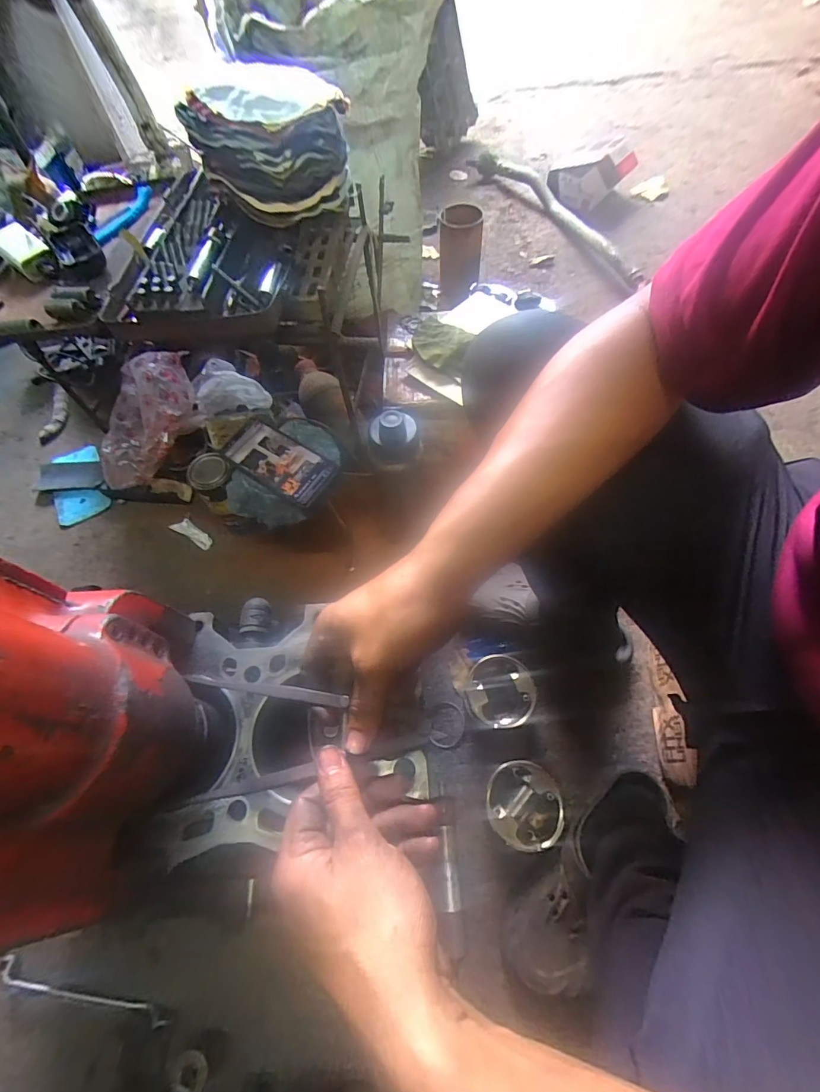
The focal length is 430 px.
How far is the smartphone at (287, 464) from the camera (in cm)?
59.4
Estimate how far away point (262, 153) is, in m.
0.49
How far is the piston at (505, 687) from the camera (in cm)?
59.5
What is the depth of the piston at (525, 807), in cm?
53.3
